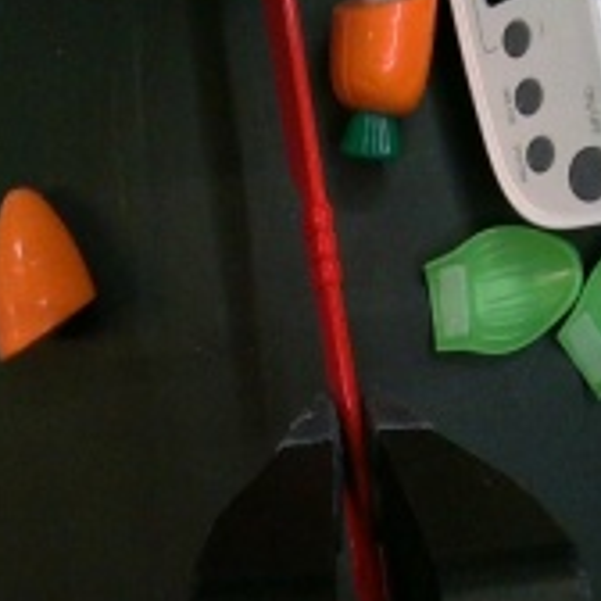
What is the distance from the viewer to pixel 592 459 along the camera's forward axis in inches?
7.54

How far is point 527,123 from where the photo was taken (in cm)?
17.2

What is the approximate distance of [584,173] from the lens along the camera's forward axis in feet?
0.55

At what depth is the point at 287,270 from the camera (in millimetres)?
196

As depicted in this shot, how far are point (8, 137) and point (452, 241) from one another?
15.5 cm

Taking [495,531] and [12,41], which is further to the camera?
[12,41]

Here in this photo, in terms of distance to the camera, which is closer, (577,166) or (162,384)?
(577,166)

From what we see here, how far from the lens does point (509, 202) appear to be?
176 mm

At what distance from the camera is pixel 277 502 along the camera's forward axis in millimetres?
86

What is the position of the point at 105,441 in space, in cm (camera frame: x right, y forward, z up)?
(-6.7, 19.7, -3.7)

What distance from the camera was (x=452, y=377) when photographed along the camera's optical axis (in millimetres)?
194

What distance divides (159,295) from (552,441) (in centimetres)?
14.3

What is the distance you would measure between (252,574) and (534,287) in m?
0.15

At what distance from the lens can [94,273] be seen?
19.9 cm

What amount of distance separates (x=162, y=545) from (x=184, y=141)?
0.10 metres

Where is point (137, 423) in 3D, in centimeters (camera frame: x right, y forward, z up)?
(-5.6, 19.7, -3.2)

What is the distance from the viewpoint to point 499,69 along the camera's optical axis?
0.567ft

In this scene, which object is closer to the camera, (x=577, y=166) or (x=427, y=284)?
(x=577, y=166)

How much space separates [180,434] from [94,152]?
0.08 meters

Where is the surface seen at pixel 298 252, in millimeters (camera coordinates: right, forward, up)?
(0, 197, 12)

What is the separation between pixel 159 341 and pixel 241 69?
0.249 feet

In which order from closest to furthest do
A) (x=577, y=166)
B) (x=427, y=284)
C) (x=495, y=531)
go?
(x=495, y=531) → (x=577, y=166) → (x=427, y=284)

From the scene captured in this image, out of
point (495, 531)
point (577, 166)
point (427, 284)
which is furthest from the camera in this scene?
point (427, 284)
